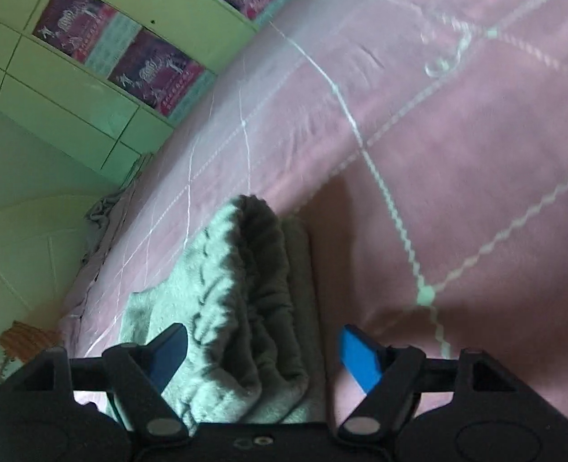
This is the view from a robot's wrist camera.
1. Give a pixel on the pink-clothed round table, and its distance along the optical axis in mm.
I don't see a pink-clothed round table.
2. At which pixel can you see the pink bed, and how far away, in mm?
column 476, row 148, 148mm
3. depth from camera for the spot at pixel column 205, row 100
1039mm
